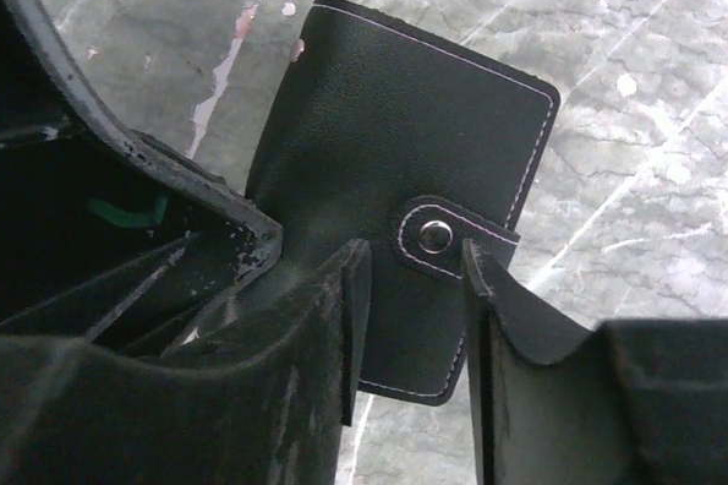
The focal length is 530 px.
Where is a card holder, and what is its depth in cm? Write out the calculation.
Position in the image: (403, 142)
Endpoints: (256, 156), (512, 256)
Span in the image = √((512 - 256)² + (256 - 156)²) = 275 px
Real span ≈ 7.8 cm
Depth = focal length · real span / span in the image = 530 · 7.8 / 275 = 15.0 cm
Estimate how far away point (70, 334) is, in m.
0.089
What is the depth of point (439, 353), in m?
0.159
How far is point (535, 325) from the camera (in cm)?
8.5
